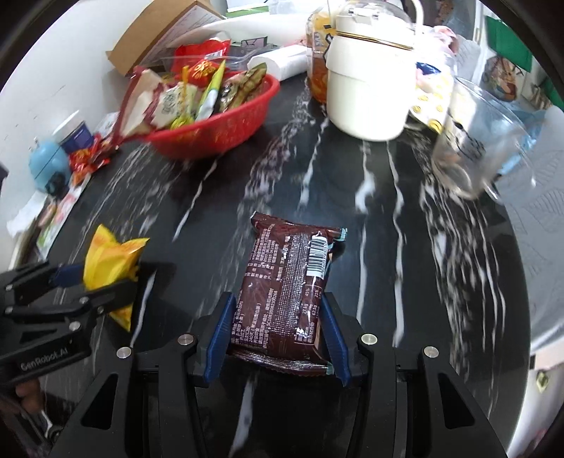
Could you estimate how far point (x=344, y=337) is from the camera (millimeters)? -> 74 mm
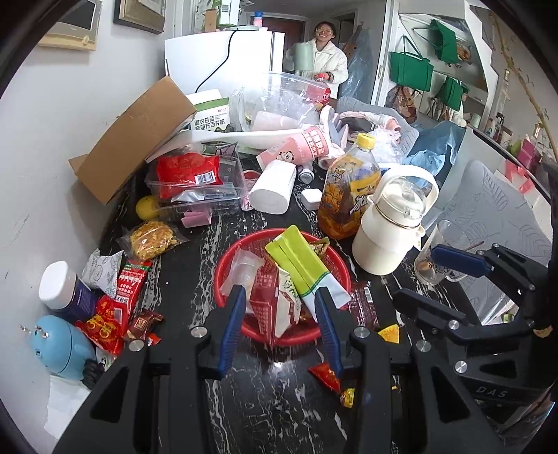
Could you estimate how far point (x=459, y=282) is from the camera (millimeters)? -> 343 mm
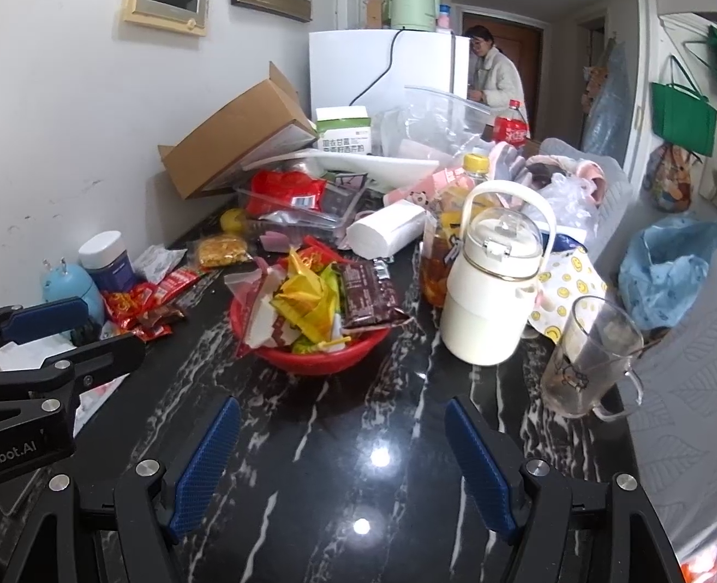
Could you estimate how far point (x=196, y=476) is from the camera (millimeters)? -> 73 mm
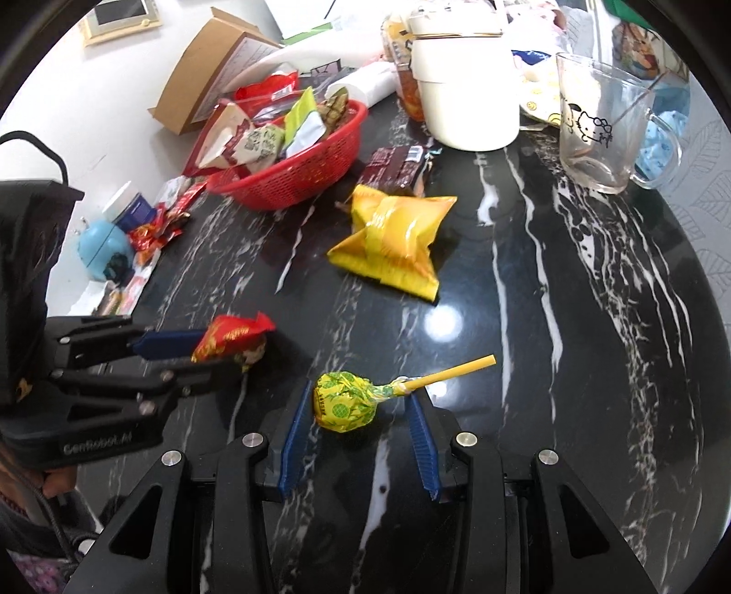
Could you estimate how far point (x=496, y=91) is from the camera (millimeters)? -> 156 mm
